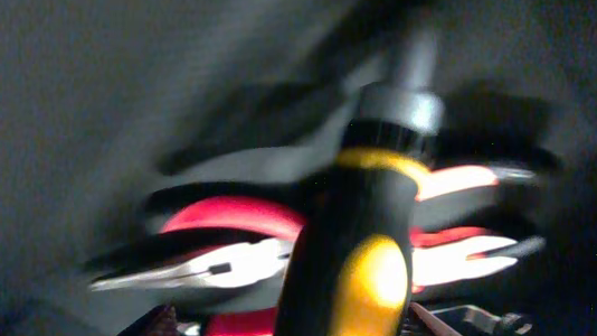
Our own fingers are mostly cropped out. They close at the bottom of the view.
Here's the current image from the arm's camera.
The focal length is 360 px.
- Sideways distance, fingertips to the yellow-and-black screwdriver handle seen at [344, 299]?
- 13 millimetres to the right, more or less.
